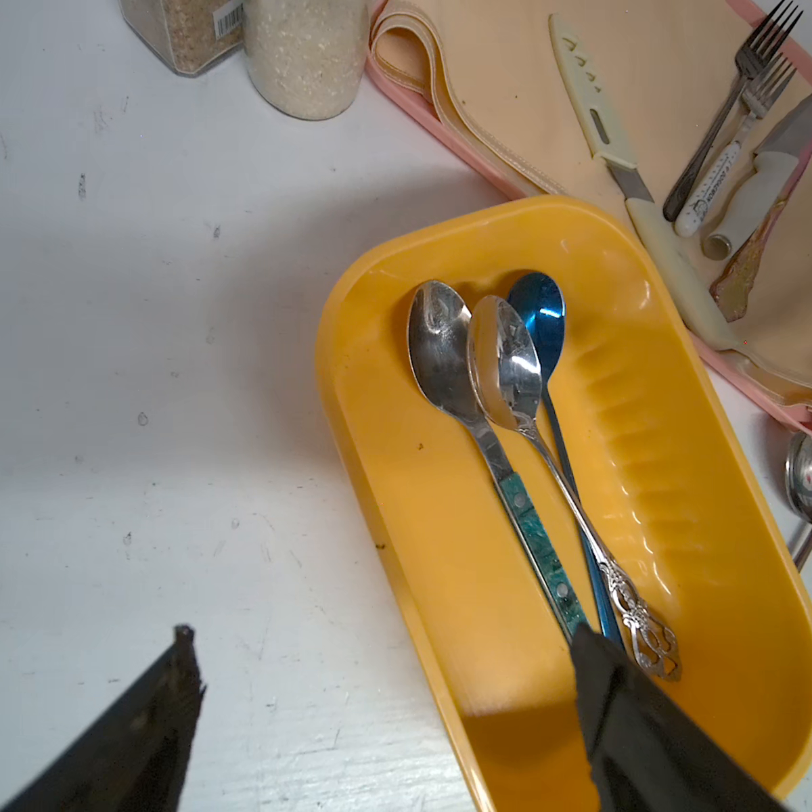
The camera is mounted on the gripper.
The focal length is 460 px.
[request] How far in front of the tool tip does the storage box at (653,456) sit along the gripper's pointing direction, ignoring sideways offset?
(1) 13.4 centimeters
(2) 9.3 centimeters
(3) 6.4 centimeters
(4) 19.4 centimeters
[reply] 1
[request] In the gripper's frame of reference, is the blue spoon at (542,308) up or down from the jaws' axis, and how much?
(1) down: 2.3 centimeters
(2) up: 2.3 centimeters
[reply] 2
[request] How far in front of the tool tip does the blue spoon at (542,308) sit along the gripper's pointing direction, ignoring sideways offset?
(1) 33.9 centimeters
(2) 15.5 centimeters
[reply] 2
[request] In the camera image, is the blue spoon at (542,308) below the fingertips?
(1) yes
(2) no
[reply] 2
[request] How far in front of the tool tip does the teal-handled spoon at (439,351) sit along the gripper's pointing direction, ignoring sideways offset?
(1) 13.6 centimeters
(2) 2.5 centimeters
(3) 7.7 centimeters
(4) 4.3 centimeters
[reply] 1
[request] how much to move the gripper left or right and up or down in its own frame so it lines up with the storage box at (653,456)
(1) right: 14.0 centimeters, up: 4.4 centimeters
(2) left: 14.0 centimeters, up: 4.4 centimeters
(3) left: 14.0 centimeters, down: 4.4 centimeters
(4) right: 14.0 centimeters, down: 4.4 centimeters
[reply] 4
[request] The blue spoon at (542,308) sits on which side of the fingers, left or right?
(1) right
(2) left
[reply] 1
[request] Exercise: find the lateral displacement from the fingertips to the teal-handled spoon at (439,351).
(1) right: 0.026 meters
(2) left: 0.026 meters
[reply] 1
